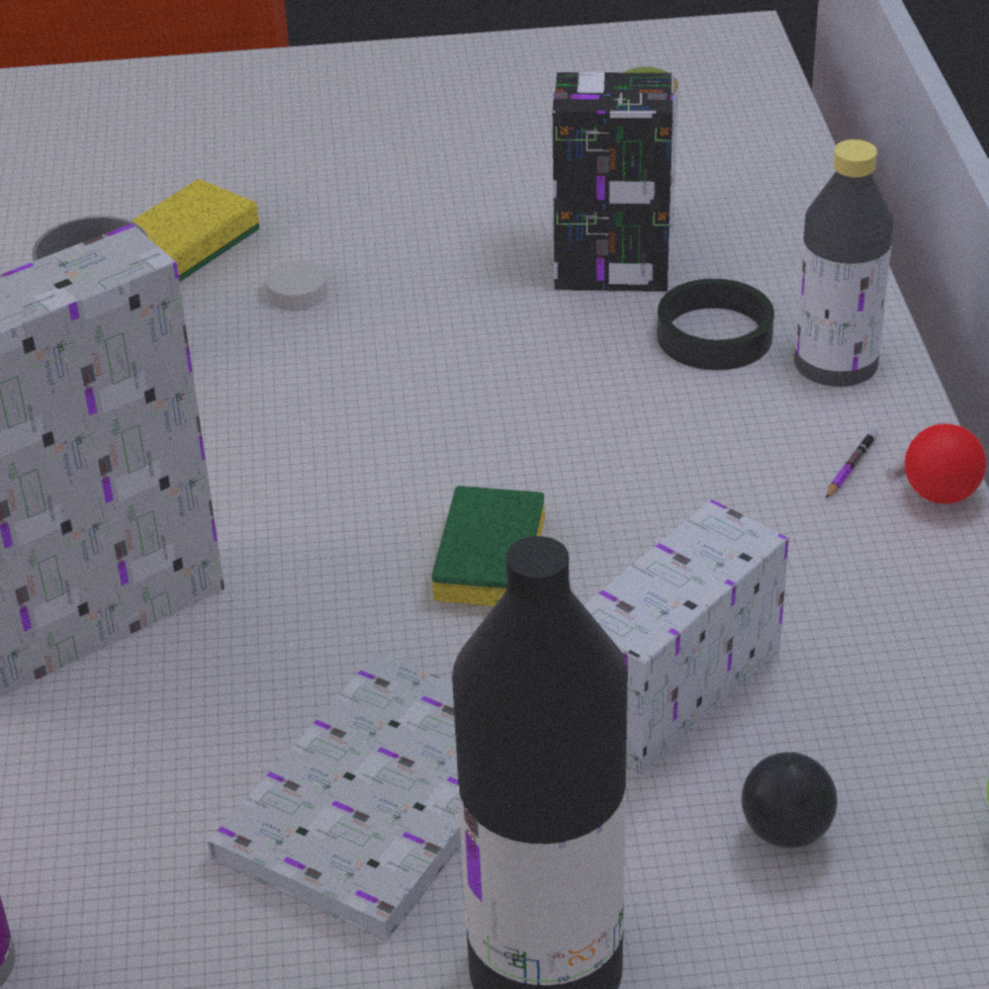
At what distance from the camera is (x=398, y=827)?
1274 millimetres

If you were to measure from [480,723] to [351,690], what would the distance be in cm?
33.2

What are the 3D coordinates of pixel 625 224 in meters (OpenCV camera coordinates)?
(0.104, -0.214, 1.687)

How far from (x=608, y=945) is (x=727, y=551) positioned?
0.940ft

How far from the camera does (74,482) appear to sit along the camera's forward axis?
133.4 cm

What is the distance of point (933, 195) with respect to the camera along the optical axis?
1764 millimetres

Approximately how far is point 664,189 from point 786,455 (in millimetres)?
247

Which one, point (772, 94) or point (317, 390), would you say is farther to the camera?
point (772, 94)

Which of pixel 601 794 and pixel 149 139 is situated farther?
pixel 149 139

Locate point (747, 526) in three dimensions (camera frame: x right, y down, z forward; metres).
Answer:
(0.160, 0.020, 1.353)

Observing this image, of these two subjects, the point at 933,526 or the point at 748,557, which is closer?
the point at 748,557

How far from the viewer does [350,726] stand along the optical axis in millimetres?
1339

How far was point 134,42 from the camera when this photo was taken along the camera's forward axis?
89.84 inches

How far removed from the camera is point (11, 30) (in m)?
2.258

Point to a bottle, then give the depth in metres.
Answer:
(542, 783), 1.052 metres

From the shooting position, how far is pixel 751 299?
66.29 inches

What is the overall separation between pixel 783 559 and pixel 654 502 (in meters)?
0.189

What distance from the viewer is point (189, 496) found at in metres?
1.400

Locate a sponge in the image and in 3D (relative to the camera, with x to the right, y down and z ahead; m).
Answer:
(199,224), at (-0.246, -0.224, 1.773)
